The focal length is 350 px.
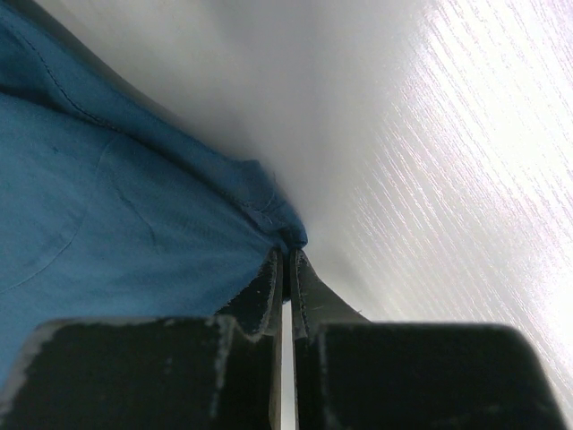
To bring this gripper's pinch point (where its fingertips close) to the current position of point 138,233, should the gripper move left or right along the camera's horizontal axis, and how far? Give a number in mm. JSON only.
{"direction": "left", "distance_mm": 71}

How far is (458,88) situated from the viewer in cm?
10.7

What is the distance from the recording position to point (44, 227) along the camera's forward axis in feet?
0.58

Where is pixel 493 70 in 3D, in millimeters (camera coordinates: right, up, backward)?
(60, 43, -102)

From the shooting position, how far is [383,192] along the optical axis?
0.13m

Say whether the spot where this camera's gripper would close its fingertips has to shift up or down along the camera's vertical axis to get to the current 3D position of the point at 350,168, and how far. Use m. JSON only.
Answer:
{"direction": "up", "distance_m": 0.034}

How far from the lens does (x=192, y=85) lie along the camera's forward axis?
0.12 m

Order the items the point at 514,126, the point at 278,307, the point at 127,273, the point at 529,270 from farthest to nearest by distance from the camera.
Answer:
the point at 127,273 > the point at 529,270 > the point at 514,126 > the point at 278,307

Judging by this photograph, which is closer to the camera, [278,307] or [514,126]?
[278,307]

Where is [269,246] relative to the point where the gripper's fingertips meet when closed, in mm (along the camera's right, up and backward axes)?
(-8, 4, -1)

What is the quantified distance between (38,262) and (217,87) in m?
0.15

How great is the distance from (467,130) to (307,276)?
2.73 inches

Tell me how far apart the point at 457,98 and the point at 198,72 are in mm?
87

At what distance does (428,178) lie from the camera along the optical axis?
0.12 meters

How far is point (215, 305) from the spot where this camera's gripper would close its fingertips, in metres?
0.05

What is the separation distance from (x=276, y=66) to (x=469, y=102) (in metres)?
0.06

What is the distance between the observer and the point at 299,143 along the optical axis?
127mm

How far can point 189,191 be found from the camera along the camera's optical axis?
147 millimetres

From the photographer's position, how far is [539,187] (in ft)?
0.38

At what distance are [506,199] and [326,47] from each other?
0.08 meters

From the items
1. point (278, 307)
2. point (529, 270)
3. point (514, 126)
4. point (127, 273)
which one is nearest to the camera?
point (278, 307)

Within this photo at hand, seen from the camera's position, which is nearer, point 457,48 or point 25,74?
point 457,48

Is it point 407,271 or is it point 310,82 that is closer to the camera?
point 310,82

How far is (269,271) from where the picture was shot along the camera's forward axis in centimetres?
11.4

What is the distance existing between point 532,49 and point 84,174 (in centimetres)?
17.2

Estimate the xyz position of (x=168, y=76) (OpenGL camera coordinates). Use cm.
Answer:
(-4.4, 5.1, -12.6)

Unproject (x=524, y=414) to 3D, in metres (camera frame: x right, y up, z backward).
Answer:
(0.020, -0.017, -0.029)
